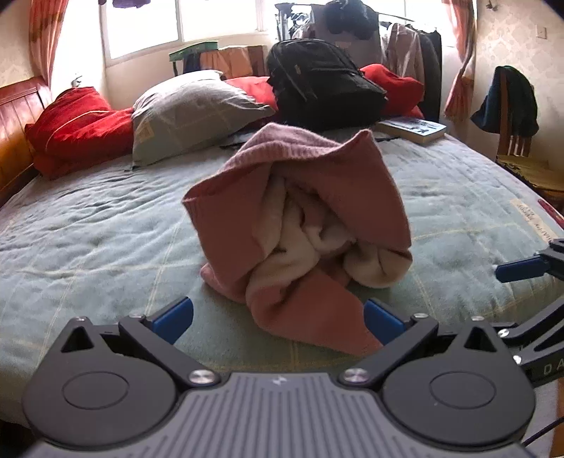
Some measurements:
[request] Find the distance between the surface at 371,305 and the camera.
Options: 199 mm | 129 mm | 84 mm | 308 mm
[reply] 129 mm
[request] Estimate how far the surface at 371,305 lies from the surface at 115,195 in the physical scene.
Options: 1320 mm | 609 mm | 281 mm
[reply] 609 mm
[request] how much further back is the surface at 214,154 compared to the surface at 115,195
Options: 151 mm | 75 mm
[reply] 151 mm
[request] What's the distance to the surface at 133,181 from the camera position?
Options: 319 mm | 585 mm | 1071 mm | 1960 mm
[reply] 585 mm
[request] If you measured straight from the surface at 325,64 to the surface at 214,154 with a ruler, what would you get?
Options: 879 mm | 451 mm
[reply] 451 mm
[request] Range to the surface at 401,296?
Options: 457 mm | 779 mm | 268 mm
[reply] 268 mm
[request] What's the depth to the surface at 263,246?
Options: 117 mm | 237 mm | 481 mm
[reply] 237 mm
